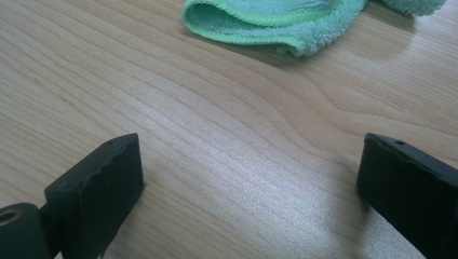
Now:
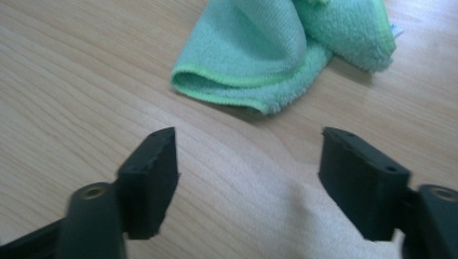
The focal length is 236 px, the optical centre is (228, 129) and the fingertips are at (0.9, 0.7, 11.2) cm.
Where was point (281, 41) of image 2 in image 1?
out of view
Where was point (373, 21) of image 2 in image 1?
out of view
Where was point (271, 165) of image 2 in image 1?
[308, 113]
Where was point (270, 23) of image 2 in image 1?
out of view
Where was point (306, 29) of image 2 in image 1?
out of view
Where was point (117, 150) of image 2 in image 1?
[116, 96]
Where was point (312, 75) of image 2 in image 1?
[352, 13]
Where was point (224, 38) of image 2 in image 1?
out of view
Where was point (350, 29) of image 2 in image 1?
out of view
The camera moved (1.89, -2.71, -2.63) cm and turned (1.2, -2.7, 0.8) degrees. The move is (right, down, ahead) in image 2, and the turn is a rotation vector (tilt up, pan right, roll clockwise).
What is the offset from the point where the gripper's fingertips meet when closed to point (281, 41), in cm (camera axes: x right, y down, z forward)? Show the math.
Same point in image 1: out of view, so can't triangulate
Depth by eye ~ 15.0 cm
Right of the camera = (x - centre x) * depth / focal length = (281 - 228) * 15.0 / 236 = 3.4 cm
Down from the camera = (y - centre y) * depth / focal length = (41 - 129) * 15.0 / 236 = -5.6 cm
From the fingertips = (right, down, depth) - fingertips = (3.4, -5.6, 15.0) - (0.9, 0.7, 11.2) = (2.5, -6.3, 3.8) cm
Between the fingers? no
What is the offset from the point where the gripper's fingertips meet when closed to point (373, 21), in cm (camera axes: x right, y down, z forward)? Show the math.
Same point in image 1: out of view, so can't triangulate
Depth by eye ~ 14.3 cm
Right of the camera ~ 8.9 cm
Down from the camera ~ -6.7 cm
From the fingertips = (right, down, depth) - fingertips = (8.9, -6.7, 14.3) - (0.9, 0.7, 11.2) = (8.0, -7.4, 3.1) cm
Between the fingers? no
